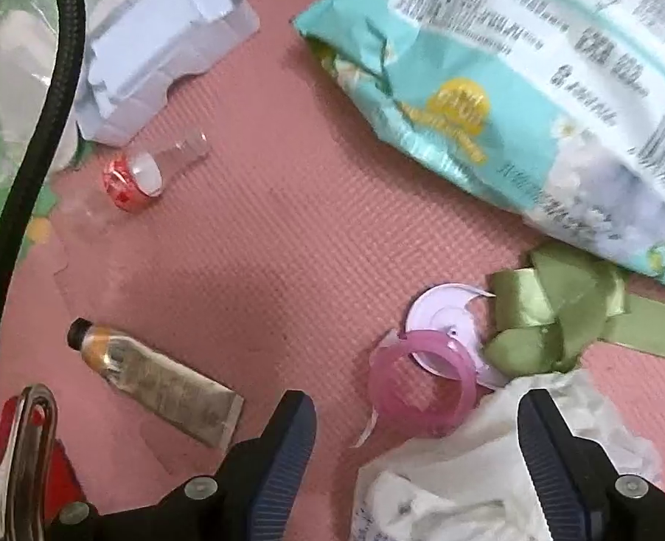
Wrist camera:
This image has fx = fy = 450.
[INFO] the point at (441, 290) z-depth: 0.189 meters
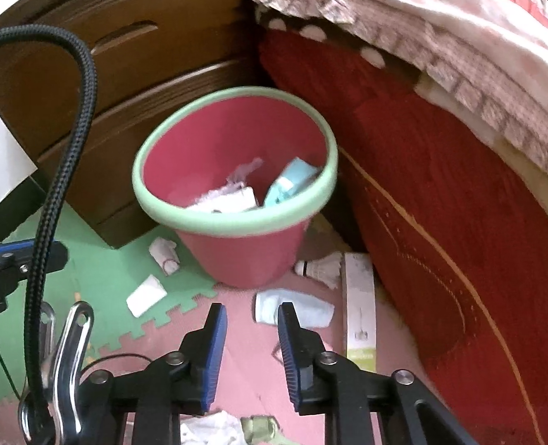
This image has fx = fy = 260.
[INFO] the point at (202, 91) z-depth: 0.279 meters
